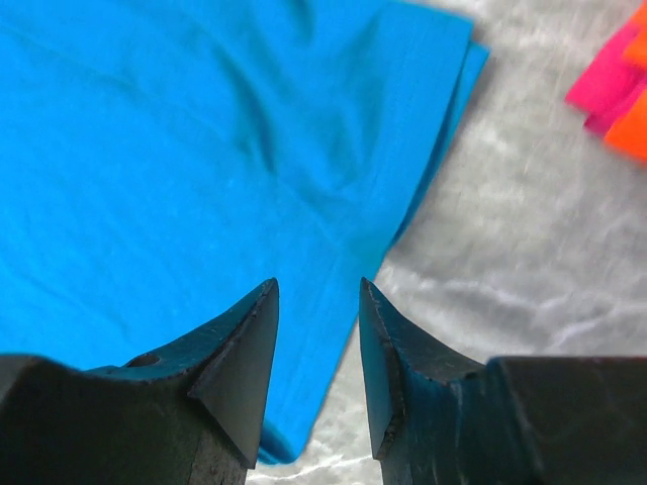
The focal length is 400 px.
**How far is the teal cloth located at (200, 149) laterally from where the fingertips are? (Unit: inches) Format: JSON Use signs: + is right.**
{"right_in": -2.4}

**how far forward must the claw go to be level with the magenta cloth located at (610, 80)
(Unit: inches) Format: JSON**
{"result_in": 1.7}

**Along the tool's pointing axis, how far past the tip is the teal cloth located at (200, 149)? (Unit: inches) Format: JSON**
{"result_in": 3.2}

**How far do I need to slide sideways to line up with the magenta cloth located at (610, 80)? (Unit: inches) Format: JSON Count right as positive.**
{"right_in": 3.8}

